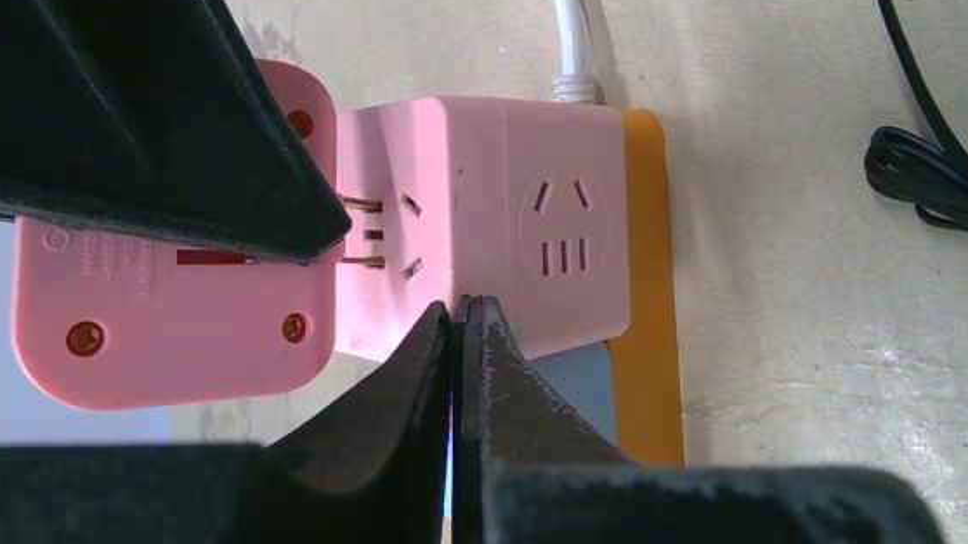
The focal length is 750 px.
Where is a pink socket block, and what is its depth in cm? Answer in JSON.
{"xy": [212, 321], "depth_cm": 13.5}
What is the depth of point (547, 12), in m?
0.25
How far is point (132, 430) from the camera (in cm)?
58.5
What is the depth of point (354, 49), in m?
0.34
